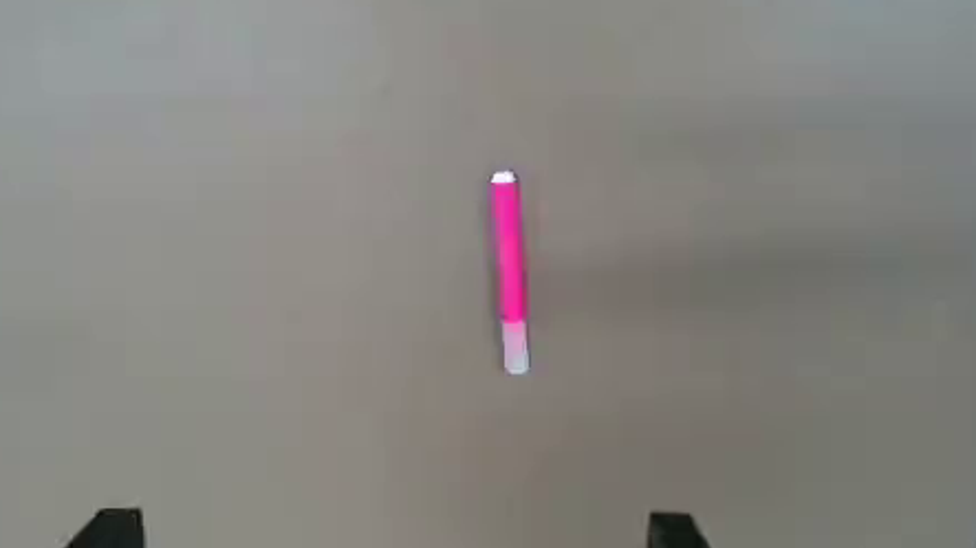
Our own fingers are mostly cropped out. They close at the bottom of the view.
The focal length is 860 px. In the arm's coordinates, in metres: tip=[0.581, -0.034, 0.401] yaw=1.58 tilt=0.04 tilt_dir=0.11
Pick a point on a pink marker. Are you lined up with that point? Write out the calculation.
Pink marker: at (503, 181)
Going straight down, the gripper lands at: (442, 221)
Gap right in the image ~ 0.039 m
Gap up in the image ~ 0.027 m
Image right, in the arm's axes = (cos(yaw), sin(yaw)) = (cos(1.58), sin(1.58)) = (-0.009, 1.000)
Image up, in the arm's axes = (-sin(yaw), cos(yaw)) = (-1.000, -0.009)
Move = gap right * image right + gap up * image up = 0.039 * (-0.009, 1.000) + 0.027 * (-1.000, -0.009) = (-0.027, 0.039) m
New position = tip + move = (0.581, -0.034) + (-0.027, 0.039) = (0.554, 0.005) m
Distance to move = sqrt((-0.027)**2 + 0.039**2) = 0.047 m
Lined up (within 0.02 m)? 0.047 >= 0.02, so no
